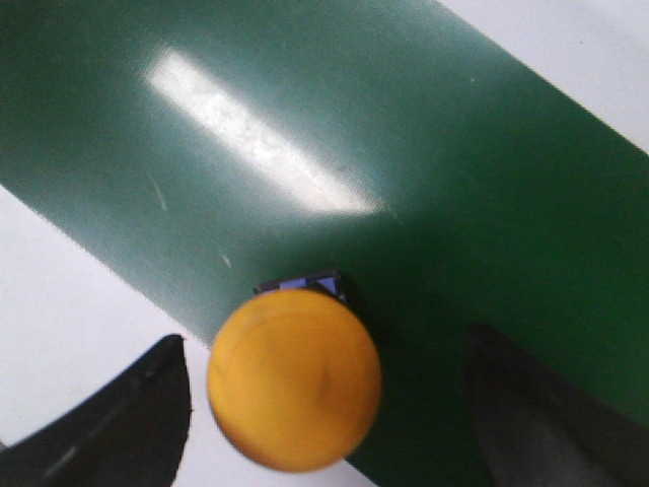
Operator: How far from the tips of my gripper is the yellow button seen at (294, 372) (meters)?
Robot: 0.023m
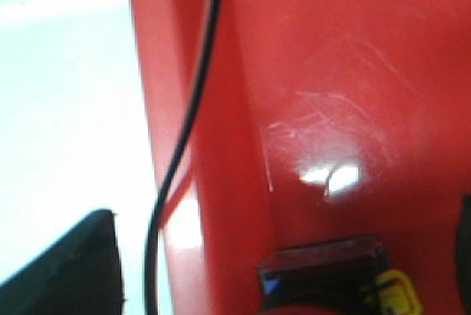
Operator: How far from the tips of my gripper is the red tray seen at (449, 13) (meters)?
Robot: 0.098m
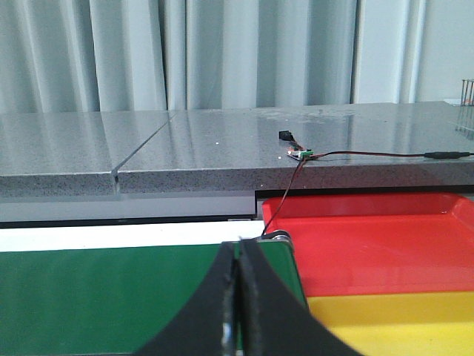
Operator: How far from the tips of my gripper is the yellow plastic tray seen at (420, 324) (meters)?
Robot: 0.335m
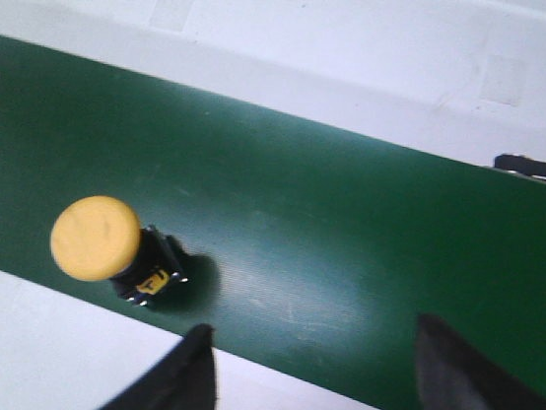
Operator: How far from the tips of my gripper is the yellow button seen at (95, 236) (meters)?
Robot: 0.132m
